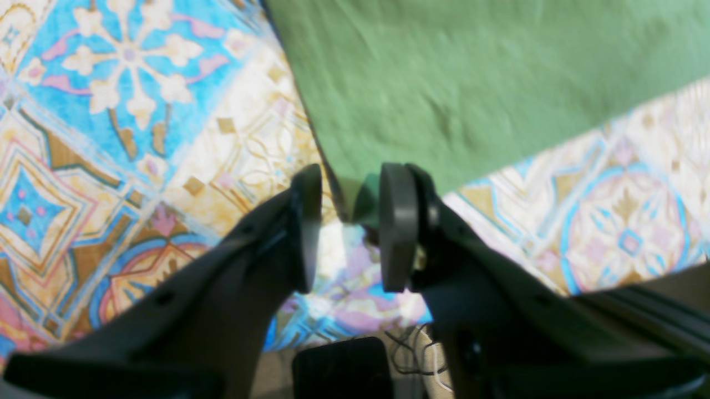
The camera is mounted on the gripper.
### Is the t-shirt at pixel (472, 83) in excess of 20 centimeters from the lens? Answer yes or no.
no

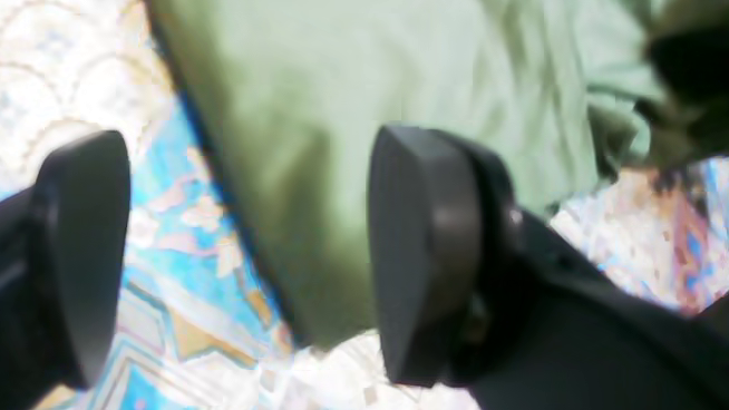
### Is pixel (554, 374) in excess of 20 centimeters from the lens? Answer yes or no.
no

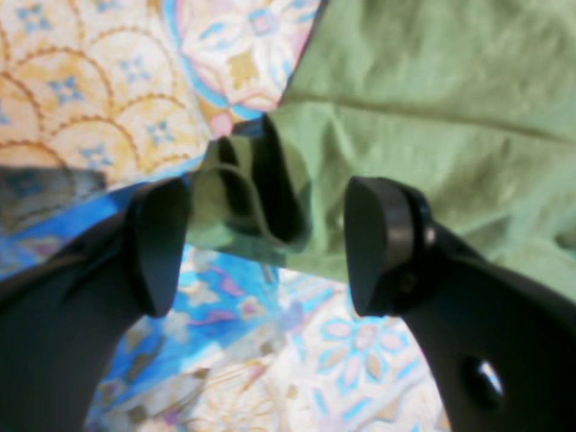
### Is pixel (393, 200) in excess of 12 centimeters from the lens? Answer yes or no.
no

